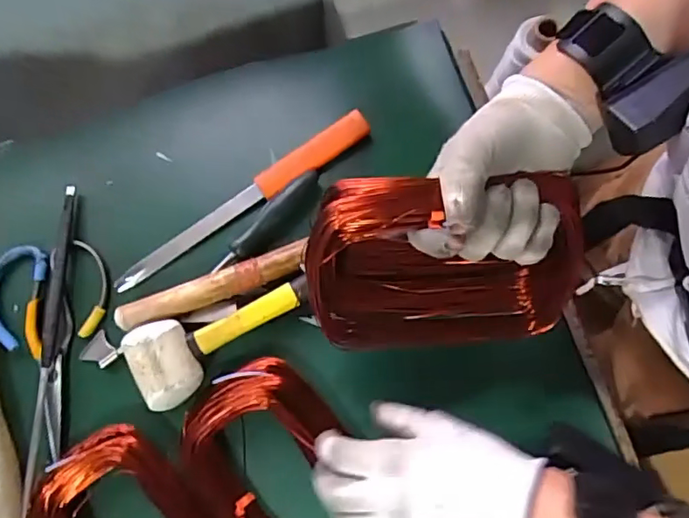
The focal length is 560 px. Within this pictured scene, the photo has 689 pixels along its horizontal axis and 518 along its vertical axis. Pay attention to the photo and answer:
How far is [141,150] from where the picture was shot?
53.1 cm

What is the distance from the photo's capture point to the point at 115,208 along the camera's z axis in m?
0.550

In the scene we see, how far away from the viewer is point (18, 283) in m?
0.512

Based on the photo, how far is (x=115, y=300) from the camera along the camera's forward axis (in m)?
0.508

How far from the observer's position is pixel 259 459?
1.529 feet

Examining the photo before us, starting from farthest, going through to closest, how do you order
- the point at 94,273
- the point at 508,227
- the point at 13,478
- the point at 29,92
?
the point at 29,92
the point at 94,273
the point at 13,478
the point at 508,227

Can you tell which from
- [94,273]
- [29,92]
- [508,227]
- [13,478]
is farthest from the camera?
[29,92]

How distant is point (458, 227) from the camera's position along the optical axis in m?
0.314

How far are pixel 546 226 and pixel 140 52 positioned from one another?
36.74 inches

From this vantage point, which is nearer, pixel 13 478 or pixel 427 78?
pixel 13 478

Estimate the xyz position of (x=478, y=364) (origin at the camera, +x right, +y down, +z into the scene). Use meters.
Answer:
(0.116, 0.091, 0.482)

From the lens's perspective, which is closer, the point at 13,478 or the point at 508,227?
the point at 508,227

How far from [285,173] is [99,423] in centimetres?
27.4

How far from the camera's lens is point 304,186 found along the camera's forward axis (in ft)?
1.694

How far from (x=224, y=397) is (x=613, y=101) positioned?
0.349m

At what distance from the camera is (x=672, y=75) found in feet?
0.987

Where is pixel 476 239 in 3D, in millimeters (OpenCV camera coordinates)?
(78, -12, 327)

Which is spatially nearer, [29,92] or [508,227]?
[508,227]

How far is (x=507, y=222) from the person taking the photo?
32.1 cm

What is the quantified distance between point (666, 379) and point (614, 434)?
8.0cm

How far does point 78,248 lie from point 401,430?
0.340 m

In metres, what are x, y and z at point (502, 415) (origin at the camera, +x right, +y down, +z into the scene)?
(0.137, 0.136, 0.484)

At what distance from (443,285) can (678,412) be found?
0.868 ft
